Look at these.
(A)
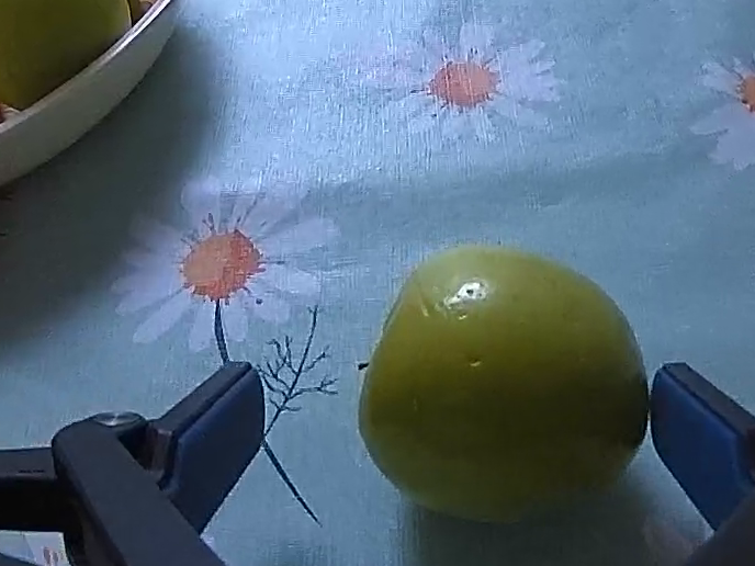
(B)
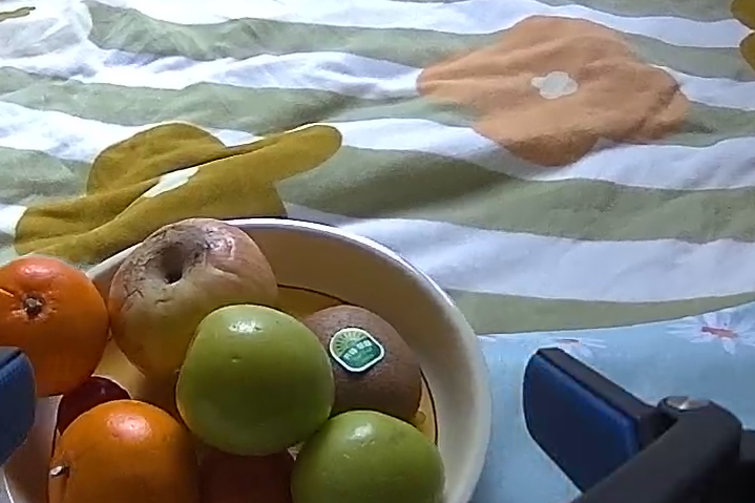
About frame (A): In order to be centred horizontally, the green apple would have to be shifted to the left.
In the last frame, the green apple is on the left.
